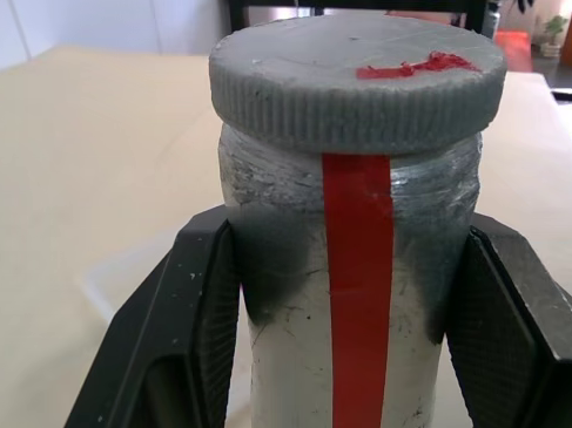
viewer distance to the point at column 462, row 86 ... 60 millimetres.
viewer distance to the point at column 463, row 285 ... 79 millimetres.
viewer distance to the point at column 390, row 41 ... 76 millimetres.
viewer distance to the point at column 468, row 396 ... 78 millimetres.
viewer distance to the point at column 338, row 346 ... 77 millimetres.
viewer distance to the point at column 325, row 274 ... 70 millimetres.
